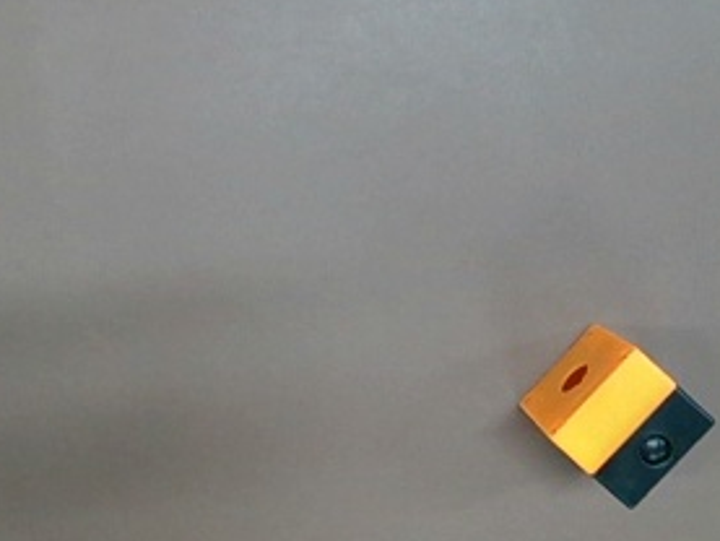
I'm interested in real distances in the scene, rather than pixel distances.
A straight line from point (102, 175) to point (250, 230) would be 3.9in long.
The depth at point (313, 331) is 25.2in.
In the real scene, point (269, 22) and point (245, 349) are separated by 8.1in, point to point.
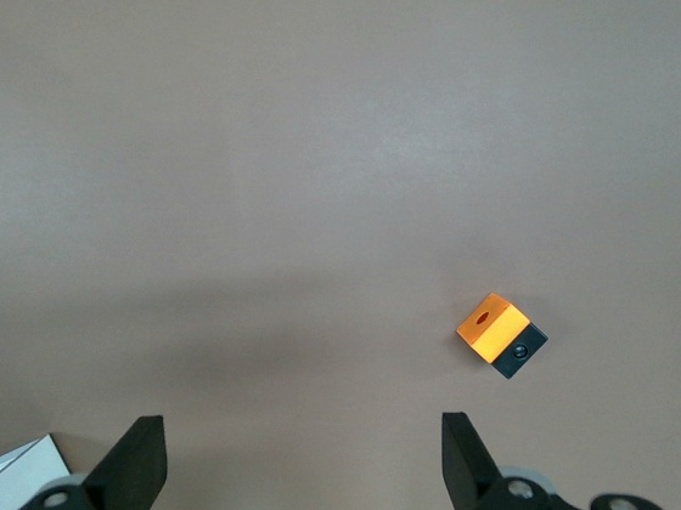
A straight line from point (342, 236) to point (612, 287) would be 14.7in long.
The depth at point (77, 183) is 24.2in.
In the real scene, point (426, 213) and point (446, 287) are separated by 4.1in, point to point.
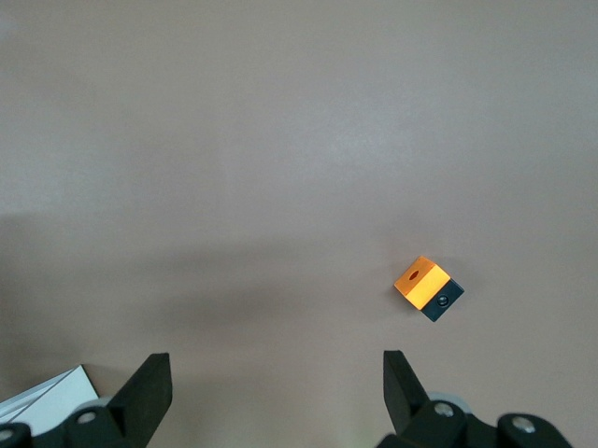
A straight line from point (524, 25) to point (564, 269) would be 16.6in long.
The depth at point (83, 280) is 25.2in.
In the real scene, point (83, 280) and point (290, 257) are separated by 14.6in, point to point.
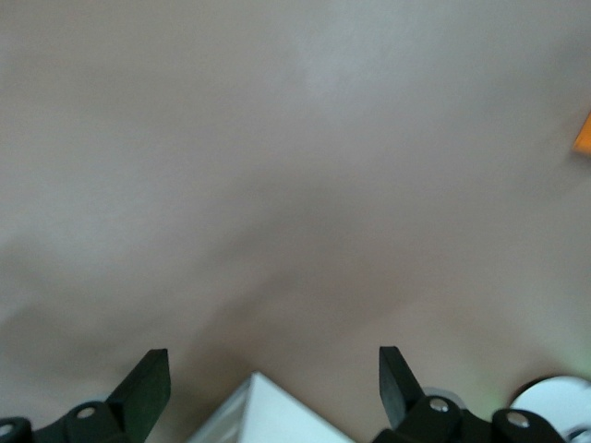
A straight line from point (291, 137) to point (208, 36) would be 6.5in long.
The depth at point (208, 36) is 18.0in.
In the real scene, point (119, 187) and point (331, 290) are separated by 13.7in, point to point.
